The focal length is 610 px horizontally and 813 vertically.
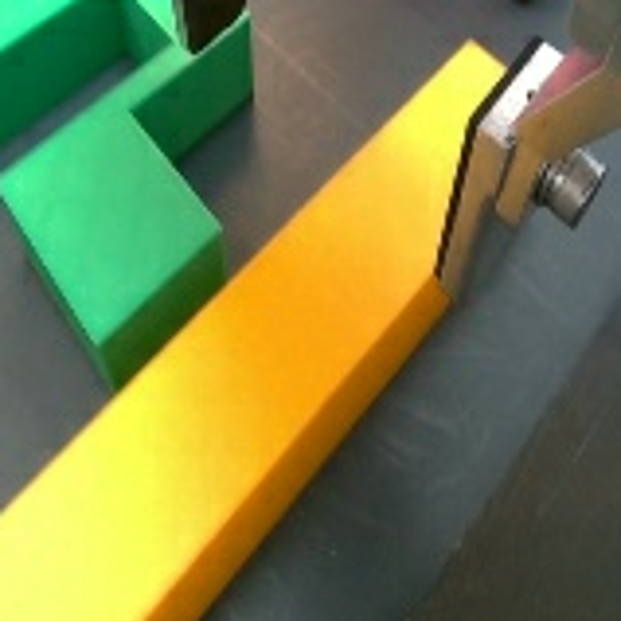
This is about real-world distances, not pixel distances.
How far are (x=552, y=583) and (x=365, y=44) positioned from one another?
0.584 ft

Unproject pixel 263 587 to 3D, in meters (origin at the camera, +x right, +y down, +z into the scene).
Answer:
(-0.013, 0.057, 0.172)

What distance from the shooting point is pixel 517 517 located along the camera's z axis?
0.164m

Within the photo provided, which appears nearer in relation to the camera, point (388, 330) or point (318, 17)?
point (388, 330)

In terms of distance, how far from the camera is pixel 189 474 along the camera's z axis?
14.6 centimetres

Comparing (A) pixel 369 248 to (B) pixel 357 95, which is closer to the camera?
(A) pixel 369 248

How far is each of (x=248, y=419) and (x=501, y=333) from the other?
0.096 meters

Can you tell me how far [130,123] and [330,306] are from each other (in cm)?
8.6

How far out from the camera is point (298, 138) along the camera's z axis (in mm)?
236

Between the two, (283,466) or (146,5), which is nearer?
(283,466)

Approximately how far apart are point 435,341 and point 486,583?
6.4 cm

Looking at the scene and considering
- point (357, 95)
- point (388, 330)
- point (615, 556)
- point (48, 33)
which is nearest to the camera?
point (615, 556)

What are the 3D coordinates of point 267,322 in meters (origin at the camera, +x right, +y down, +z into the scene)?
(-0.011, 0.002, 0.162)

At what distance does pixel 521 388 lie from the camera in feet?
0.648

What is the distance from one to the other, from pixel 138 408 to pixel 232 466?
2.6 cm

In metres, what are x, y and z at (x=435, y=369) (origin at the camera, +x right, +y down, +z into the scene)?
(0.040, 0.014, 0.199)

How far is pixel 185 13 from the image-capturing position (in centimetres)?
15.1

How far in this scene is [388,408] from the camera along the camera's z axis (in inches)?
7.62

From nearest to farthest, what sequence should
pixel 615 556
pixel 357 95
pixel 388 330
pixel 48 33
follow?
pixel 615 556
pixel 388 330
pixel 48 33
pixel 357 95

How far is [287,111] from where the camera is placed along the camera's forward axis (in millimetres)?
242

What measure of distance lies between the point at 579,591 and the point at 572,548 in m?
0.010

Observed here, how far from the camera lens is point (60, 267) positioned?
0.175 m

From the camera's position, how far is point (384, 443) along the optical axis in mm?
189
